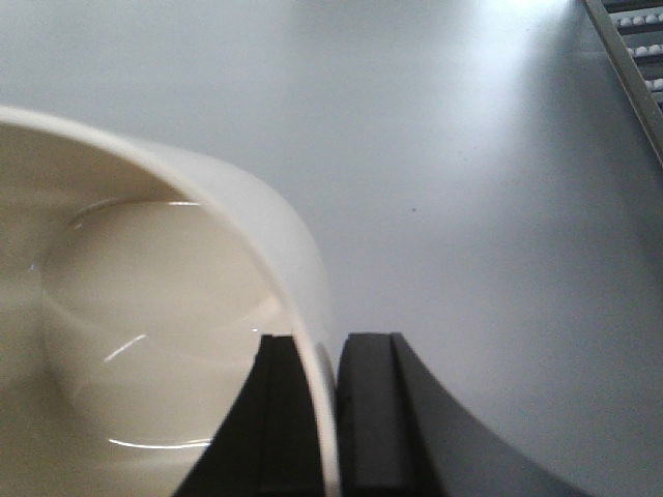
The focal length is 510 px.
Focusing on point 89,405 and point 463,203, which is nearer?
point 89,405

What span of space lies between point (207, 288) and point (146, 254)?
0.021 metres

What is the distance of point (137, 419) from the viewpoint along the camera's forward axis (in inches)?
6.12

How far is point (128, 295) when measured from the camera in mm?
158

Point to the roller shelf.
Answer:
(633, 51)

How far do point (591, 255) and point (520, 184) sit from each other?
0.799ft

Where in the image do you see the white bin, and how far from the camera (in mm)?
(154,289), 159 mm

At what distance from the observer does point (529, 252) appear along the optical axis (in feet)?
4.116

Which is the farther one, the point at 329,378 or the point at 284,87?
the point at 284,87

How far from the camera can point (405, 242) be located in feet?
4.151

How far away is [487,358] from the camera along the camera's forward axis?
1.118m

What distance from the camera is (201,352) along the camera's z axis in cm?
15.8

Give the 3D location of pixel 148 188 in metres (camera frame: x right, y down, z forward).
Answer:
(-0.054, -0.013, 0.151)

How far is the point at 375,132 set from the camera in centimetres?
143.6

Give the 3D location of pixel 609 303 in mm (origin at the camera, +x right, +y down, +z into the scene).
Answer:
(635, 166, 1186)

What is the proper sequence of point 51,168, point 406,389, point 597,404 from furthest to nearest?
point 597,404
point 51,168
point 406,389

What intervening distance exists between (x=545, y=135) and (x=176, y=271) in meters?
1.433

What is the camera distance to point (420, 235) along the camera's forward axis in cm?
127.0

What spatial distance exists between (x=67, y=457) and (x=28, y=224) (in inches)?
2.68
